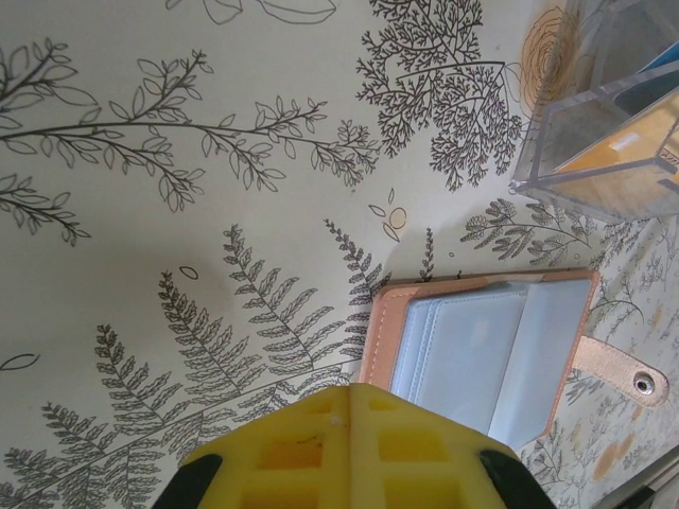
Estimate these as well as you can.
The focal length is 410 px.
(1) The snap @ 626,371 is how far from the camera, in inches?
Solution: 8.9 in
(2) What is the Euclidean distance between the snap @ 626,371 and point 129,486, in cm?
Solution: 24.3 cm
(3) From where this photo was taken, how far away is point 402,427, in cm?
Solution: 7.1 cm
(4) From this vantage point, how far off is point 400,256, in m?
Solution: 0.143 m
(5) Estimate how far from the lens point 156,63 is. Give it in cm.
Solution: 8.6 cm
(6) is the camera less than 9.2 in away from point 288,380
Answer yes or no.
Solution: Yes
